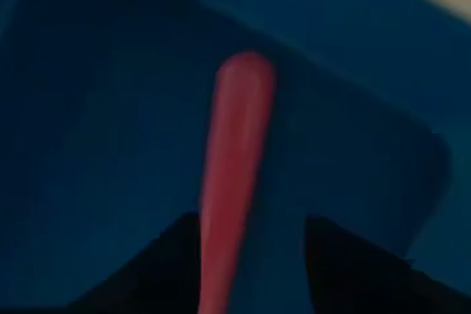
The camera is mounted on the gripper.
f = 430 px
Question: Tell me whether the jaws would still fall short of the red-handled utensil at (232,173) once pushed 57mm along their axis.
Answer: No

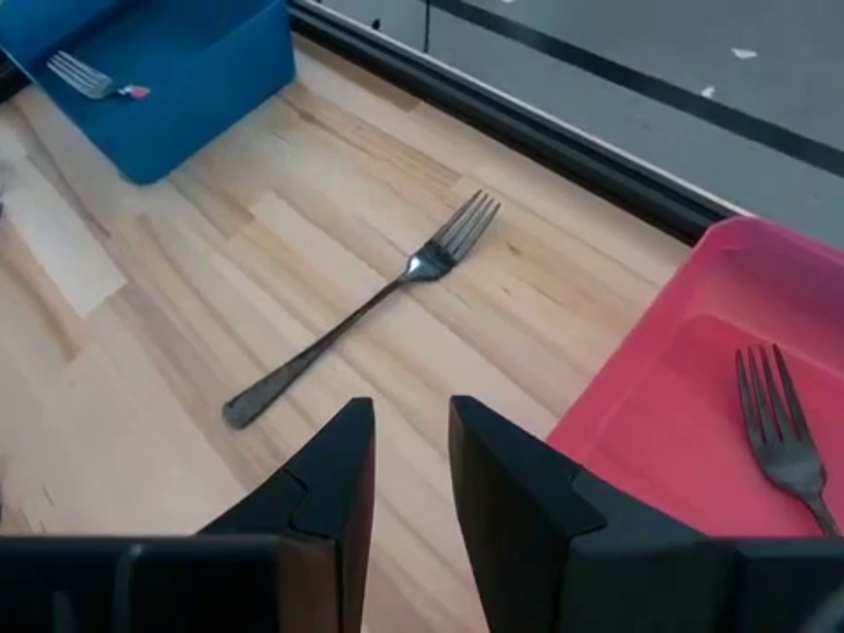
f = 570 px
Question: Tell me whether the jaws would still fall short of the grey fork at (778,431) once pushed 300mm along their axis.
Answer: No

